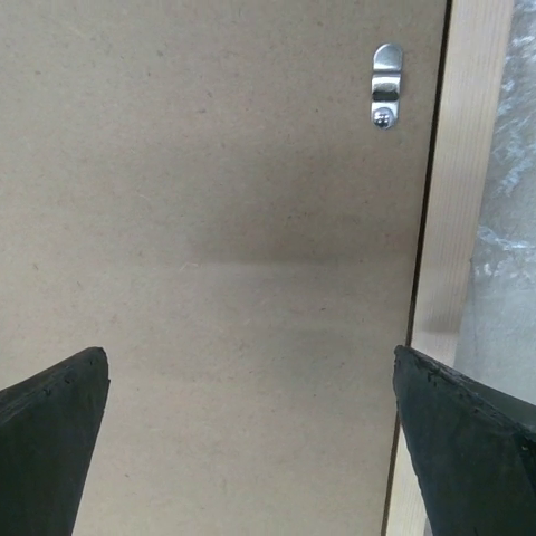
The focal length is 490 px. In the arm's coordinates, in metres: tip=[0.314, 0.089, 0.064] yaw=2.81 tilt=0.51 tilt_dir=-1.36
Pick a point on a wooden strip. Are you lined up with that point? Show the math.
Wooden strip: pixel (478, 32)
Where the gripper would land: (286, 294)
Offset right in the image ≈ 0.056 m
Offset up in the image ≈ 0.093 m
Image right, in the arm's axes = (cos(yaw), sin(yaw)) = (cos(2.81), sin(2.81)) = (-0.946, 0.326)
Image up, in the arm's axes = (-sin(yaw), cos(yaw)) = (-0.326, -0.946)
Move = offset right · image right + offset up · image up = 0.056 · (-0.946, 0.326) + 0.093 · (-0.326, -0.946) = (-0.083, -0.070) m
Goal = tip + move = (0.314, 0.089) + (-0.083, -0.070) = (0.231, 0.019) m
Length of the move = √((-0.083)² + (-0.070)²) = 0.109 m
Lined up (within 0.02 m)? 0.109 ≥ 0.02, so no
